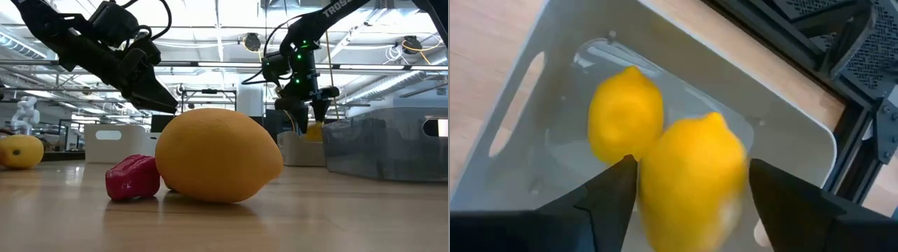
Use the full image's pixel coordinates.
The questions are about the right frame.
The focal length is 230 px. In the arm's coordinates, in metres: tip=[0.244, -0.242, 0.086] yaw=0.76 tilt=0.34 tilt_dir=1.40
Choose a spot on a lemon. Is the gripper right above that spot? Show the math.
Lemon: at (691, 177)
Going straight down, the gripper lands at: (697, 165)
Offset right in the image ≈ -0.008 m
Offset up in the image ≈ 0.000 m
Image right, in the arm's axes = (cos(yaw), sin(yaw)) = (cos(0.76), sin(0.76)) = (0.725, 0.689)
Image up, in the arm's axes = (-sin(yaw), cos(yaw)) = (-0.689, 0.725)
Move = offset right * image right + offset up * image up = -0.008 * (0.725, 0.689) + 0.000 * (-0.689, 0.725) = (-0.006, -0.006) m
Target = tip + move = (0.244, -0.242) + (-0.006, -0.006) = (0.238, -0.248) m
Length of the move = sqrt((-0.006)^2 + (-0.006)^2) = 0.008 m
Lined up (within 0.02 m)? 0.008 < 0.02, so yes
